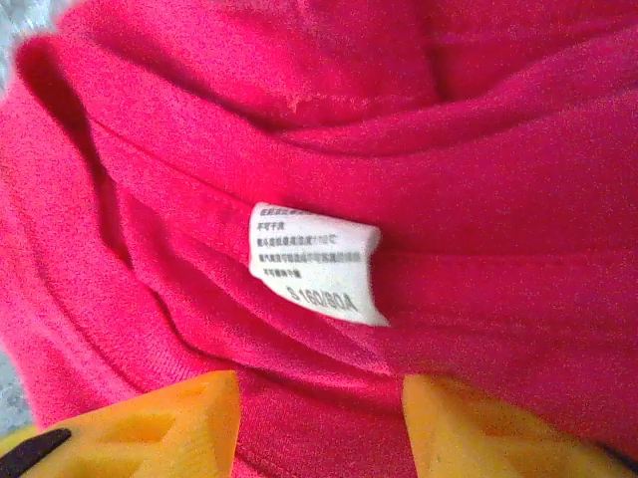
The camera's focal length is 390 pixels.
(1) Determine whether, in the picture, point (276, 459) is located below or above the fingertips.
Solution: below
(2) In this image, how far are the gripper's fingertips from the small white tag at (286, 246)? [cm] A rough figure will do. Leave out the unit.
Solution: 4
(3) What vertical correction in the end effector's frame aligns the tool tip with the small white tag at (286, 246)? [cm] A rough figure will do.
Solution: up by 3
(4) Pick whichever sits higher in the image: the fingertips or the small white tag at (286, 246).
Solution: the small white tag at (286, 246)
